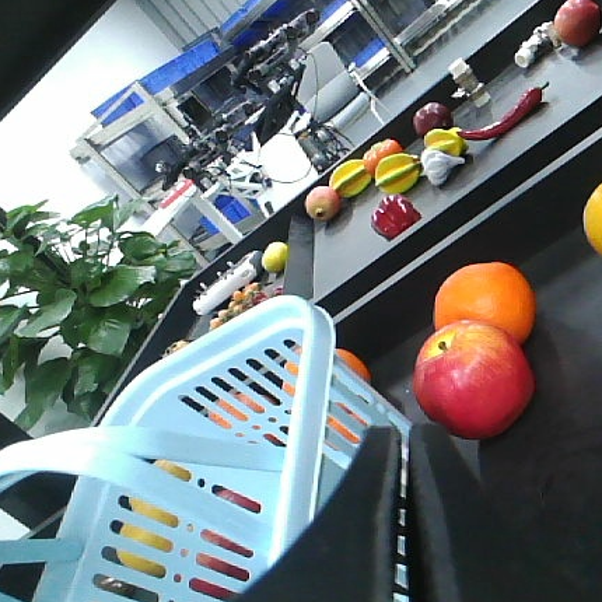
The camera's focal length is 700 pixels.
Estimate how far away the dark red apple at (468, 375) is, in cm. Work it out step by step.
Physical span ≈ 9.4 cm
Endpoints: (423, 344), (521, 412)
Apparent span = sqrt((521 - 423)^2 + (412 - 344)^2) = 119 px
Distance from the camera = focal length * physical span / apparent span = 700 * 9.4 / 119 = 55.3 cm
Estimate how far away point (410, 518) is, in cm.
10.4
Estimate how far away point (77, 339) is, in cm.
230.4
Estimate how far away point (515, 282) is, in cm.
61.9
